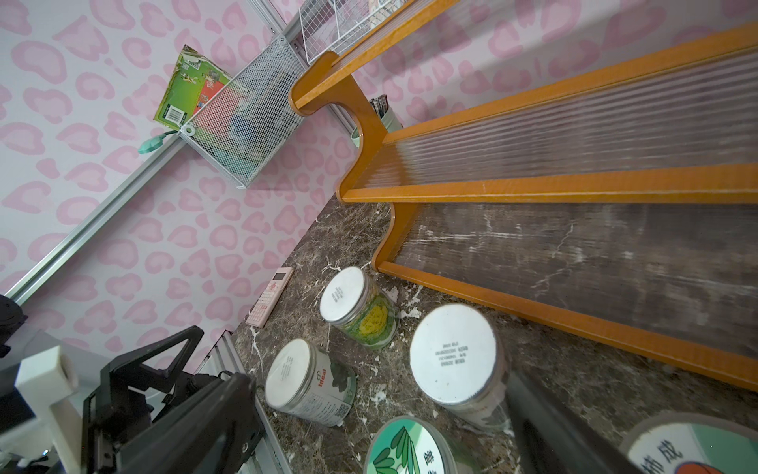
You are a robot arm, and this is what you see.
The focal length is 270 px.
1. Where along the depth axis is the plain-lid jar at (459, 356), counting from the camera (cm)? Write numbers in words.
twenty-four centimetres
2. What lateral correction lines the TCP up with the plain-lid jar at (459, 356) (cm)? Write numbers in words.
right seven centimetres
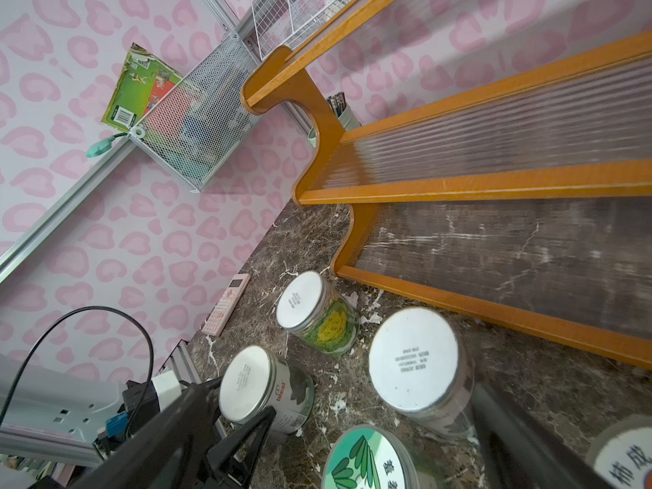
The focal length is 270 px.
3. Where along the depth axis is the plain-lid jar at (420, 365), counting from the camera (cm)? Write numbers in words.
twenty-three centimetres
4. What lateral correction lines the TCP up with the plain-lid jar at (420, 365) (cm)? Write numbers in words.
right seven centimetres
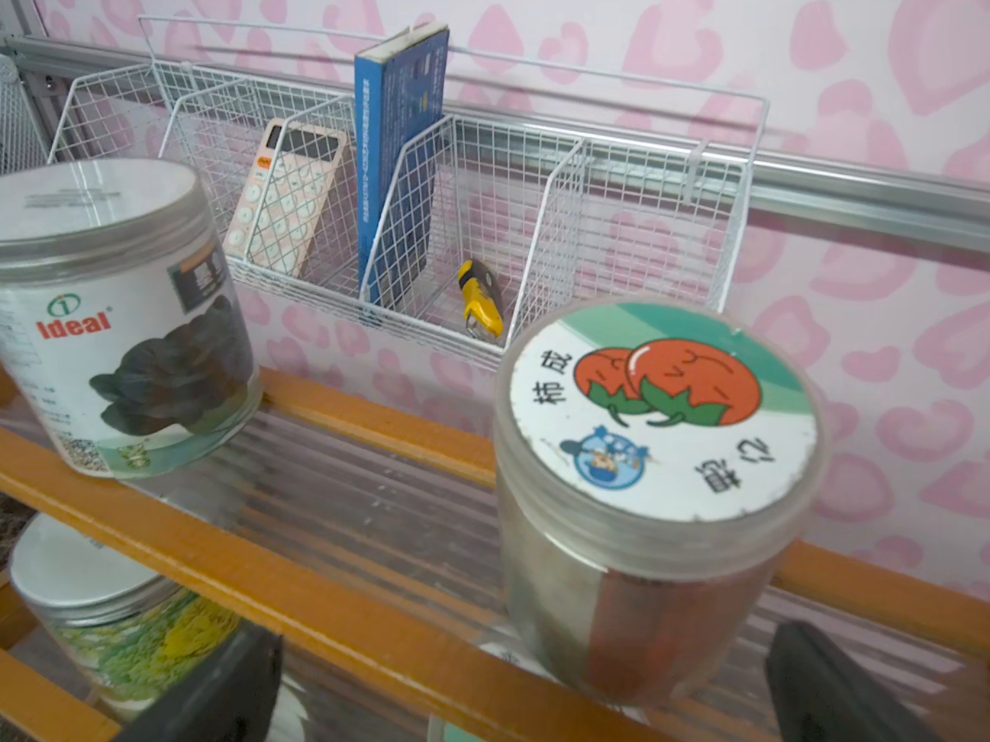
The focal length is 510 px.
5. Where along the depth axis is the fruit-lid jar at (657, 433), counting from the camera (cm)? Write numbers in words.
twelve centimetres
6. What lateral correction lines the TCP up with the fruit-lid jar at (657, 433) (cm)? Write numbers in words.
right three centimetres
